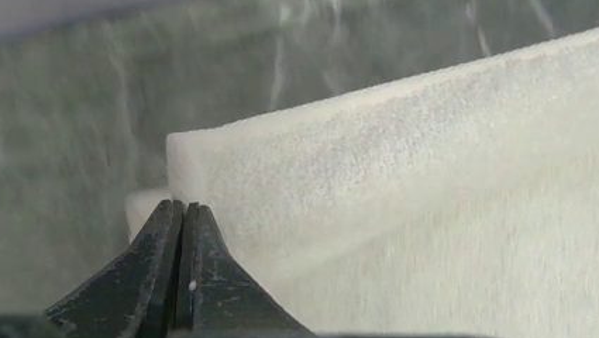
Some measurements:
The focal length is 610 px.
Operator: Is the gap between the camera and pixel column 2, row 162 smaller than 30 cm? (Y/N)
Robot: Y
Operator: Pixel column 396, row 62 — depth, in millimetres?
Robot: 272 mm
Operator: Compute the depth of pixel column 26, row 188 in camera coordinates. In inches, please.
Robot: 8.3 in
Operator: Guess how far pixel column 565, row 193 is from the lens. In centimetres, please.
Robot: 24.1 cm
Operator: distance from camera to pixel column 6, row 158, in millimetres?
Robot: 211 mm
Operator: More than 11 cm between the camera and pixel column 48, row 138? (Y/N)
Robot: Y
